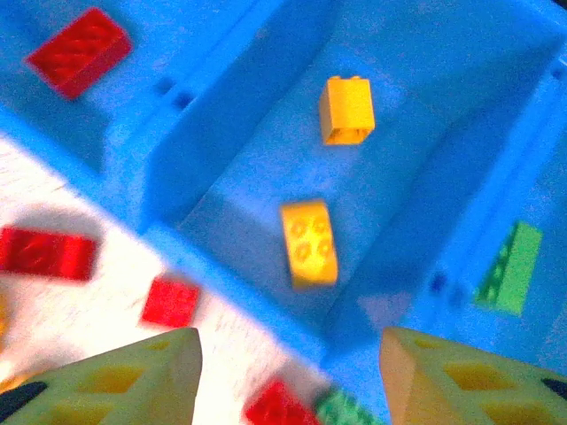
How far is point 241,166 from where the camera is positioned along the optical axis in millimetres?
267

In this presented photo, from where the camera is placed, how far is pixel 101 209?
20.2 centimetres

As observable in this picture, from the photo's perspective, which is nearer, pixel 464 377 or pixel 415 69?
pixel 464 377

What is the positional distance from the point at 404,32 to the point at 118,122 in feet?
0.680

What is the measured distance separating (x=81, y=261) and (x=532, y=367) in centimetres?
24.9

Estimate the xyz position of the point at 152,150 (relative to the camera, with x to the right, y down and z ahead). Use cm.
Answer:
(-5.9, -2.9, 15.4)

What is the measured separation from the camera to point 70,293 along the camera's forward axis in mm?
241

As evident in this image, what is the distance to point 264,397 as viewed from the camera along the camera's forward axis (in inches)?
8.69

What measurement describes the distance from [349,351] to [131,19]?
29.9 centimetres

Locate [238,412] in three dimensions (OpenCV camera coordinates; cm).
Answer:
(-3.2, 13.6, 23.8)

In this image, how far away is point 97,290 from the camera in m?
0.243

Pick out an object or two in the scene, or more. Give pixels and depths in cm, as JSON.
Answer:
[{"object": "green lego", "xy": [507, 268], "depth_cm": 24.0}]

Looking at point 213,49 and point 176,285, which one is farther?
point 176,285

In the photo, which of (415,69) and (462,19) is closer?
(462,19)

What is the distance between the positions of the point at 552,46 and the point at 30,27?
33.6 cm

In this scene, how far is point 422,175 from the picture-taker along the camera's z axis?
265 mm

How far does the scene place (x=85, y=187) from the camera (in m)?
0.201

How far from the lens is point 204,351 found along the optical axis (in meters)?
0.243
